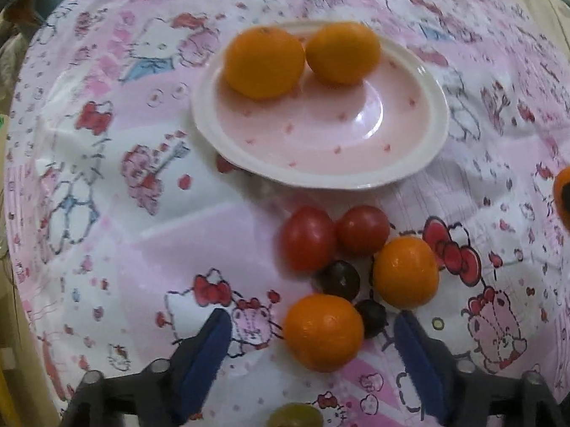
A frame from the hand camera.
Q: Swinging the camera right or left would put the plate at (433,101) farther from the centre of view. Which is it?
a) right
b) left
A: b
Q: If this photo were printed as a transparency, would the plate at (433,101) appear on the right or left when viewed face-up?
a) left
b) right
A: b
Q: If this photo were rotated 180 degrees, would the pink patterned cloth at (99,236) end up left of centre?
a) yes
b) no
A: b
